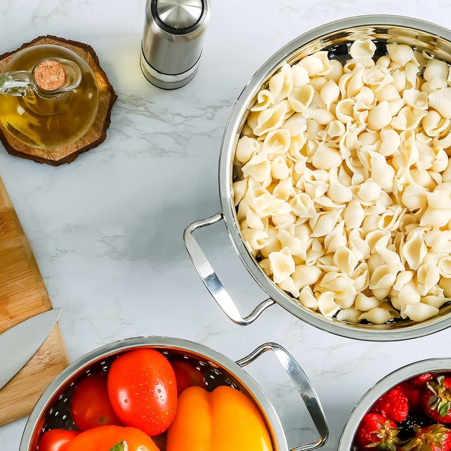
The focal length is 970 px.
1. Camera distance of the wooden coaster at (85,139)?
30.8 inches
